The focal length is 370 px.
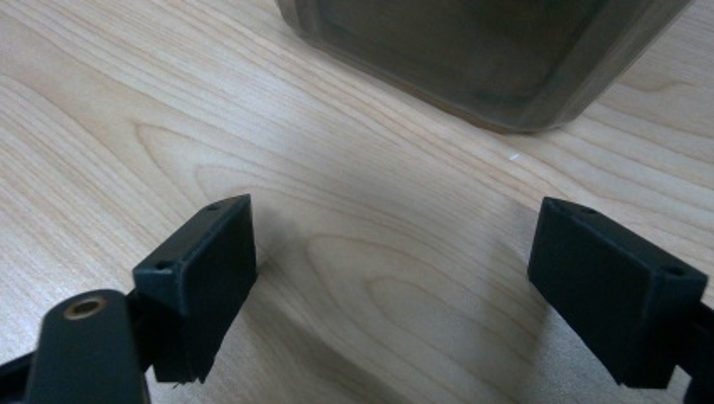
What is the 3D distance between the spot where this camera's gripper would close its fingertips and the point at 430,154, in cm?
2.8

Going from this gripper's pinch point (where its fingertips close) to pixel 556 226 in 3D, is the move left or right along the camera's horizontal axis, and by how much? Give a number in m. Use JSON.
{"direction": "right", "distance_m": 0.036}

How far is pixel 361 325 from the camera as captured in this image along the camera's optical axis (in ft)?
0.313

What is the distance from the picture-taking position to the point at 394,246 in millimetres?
106

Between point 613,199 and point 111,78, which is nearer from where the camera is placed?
point 613,199

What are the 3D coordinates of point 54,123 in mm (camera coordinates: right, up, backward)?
(-106, 27, -128)

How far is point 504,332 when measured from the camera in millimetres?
94

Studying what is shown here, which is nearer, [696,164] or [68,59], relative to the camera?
[696,164]

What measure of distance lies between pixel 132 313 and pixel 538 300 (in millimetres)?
95

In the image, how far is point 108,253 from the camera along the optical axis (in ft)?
0.345

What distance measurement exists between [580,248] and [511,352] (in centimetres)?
3.5

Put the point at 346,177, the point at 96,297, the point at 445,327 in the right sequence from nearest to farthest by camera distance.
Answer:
the point at 96,297, the point at 445,327, the point at 346,177

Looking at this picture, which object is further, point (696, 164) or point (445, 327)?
point (696, 164)

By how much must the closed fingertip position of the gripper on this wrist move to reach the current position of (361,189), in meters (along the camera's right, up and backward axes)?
(-0.007, 0.010, -0.002)

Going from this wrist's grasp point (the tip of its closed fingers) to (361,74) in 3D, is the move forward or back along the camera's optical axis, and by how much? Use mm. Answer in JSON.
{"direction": "forward", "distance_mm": 26}

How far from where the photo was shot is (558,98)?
10.5 centimetres

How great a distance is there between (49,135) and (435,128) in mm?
133

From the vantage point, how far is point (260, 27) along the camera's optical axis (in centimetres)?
15.1

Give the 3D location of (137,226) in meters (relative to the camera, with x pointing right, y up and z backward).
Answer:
(-0.066, -0.007, -0.109)

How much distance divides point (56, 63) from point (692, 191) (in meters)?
0.230

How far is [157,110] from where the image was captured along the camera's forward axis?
0.427 ft

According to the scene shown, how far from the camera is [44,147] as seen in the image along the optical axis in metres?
0.123

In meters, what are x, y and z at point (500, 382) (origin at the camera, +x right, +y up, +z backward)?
(0.035, -0.044, -0.089)

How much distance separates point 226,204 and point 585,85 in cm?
9.9

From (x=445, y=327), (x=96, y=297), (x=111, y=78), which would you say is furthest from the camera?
(x=111, y=78)

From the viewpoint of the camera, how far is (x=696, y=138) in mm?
123
